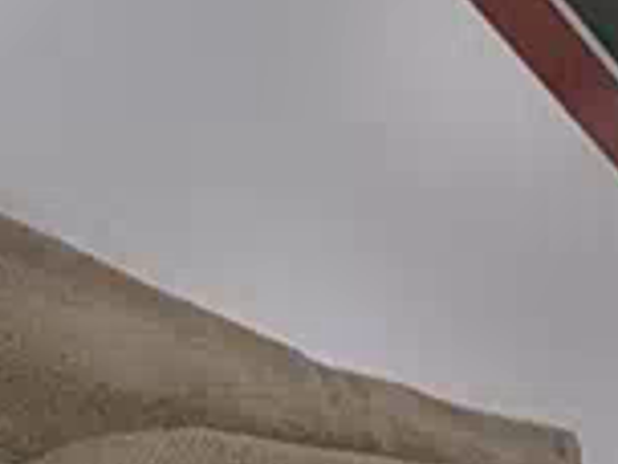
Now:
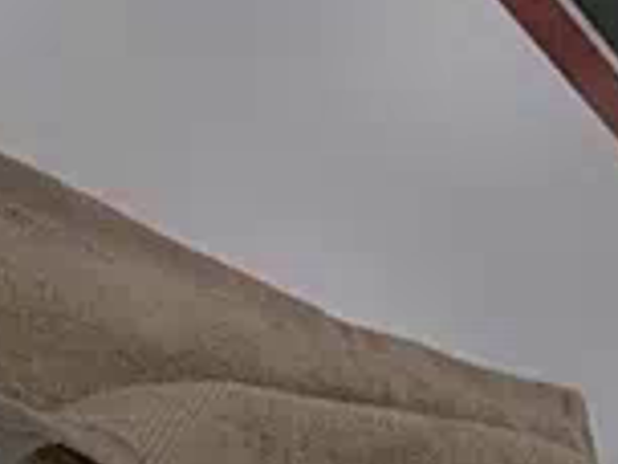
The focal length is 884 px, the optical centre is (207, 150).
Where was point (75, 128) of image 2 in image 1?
[49, 171]
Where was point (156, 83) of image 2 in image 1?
[135, 123]
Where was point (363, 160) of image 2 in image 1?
[350, 198]
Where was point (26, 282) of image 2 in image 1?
out of view
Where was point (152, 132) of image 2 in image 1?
[129, 173]
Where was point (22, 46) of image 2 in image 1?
out of view
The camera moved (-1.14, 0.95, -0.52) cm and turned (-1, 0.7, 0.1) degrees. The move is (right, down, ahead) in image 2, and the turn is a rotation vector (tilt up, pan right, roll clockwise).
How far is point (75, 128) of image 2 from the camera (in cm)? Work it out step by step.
Match in image 1: (49, 171)
Lens distortion: small
Without the rotation = (49, 171) rotated by (1, -0.7, -0.1) degrees = (38, 156)
Disparity in x = 38 - 75 = -37 px
Pixels from centre = 38 - 207 = -169 px
Depth = (focal length * move right - pixels from centre * move ahead) / disparity = (884 * (-1.14) - (-169) * (-0.52)) / (-37) = (-1007.76 - 87.88) / (-37) = -1095.64 / (-37) = 29.6 cm
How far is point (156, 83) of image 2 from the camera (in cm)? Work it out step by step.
Match in image 1: (135, 123)
Lens distortion: small
Without the rotation = (135, 123) rotated by (1, -0.7, -0.1) degrees = (124, 108)
Disparity in x = 124 - 156 = -32 px
Pixels from centre = 124 - 207 = -83 px
Depth = (focal length * move right - pixels from centre * move ahead) / disparity = (884 * (-1.14) - (-83) * (-0.52)) / (-32) = (-1007.76 - 43.16) / (-32) = -1050.92 / (-32) = 32.8 cm
